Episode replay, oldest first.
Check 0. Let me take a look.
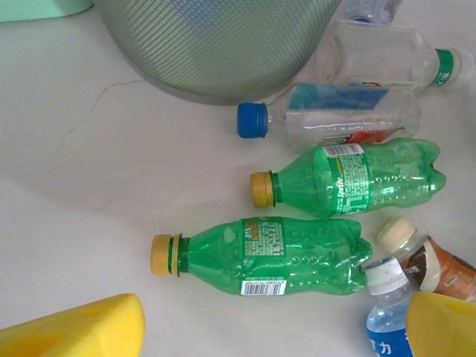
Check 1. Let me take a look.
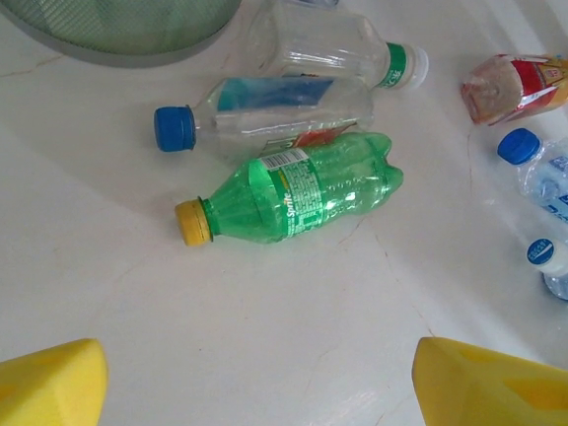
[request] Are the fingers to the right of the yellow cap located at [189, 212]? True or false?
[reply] True.
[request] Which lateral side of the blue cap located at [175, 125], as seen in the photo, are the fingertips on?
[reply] Right.
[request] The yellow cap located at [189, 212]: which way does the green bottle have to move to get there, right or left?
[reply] Left.
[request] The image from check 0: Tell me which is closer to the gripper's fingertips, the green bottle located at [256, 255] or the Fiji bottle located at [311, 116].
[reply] The green bottle.
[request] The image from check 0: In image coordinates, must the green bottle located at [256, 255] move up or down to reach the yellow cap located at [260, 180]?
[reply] Up.
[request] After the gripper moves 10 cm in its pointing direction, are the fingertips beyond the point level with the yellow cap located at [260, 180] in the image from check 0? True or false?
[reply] False.
